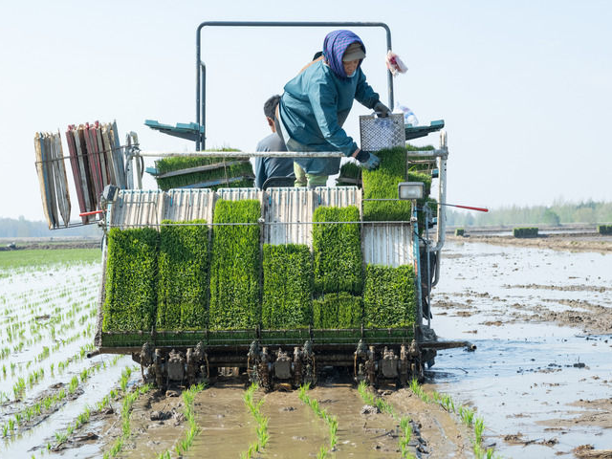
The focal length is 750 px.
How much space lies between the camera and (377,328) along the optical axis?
7114mm

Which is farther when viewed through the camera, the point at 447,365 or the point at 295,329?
the point at 447,365

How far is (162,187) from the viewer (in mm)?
9004

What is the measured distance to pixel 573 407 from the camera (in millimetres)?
6712

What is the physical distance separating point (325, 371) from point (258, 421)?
2.18 m

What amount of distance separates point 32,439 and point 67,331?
8082mm

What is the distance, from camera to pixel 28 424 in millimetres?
6834

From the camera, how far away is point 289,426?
19.8 ft

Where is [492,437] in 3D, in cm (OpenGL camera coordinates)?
(144, -160, -583)

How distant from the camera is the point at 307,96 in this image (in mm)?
7822

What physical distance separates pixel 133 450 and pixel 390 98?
17.9ft

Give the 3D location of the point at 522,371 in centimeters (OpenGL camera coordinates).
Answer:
(246, -161, -862)

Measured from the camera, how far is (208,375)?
285 inches

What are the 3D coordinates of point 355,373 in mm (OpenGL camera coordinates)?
(471, -1377, -7224)

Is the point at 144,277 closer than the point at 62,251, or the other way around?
the point at 144,277

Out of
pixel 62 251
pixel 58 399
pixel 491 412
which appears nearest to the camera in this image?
pixel 491 412

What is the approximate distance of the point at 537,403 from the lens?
22.9 ft

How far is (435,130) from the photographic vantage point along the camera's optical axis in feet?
29.2

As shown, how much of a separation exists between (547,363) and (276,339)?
3.72 metres

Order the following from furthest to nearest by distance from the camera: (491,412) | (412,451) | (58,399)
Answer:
1. (58,399)
2. (491,412)
3. (412,451)

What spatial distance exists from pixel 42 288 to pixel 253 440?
21348 mm

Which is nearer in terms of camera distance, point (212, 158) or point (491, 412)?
point (491, 412)

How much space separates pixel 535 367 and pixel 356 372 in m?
2.68
